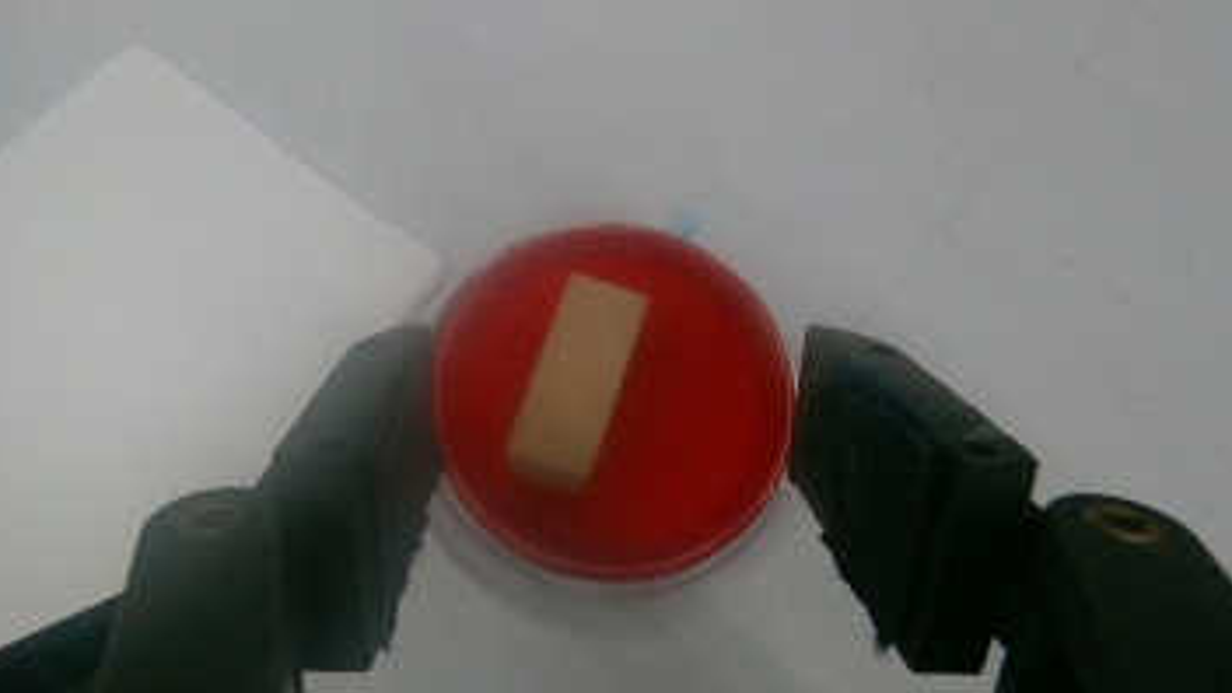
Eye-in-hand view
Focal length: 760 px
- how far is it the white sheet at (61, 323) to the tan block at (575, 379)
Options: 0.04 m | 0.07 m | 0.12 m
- 0.12 m
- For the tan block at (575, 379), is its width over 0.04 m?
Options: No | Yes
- No
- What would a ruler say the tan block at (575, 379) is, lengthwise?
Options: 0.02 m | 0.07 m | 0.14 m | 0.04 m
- 0.04 m
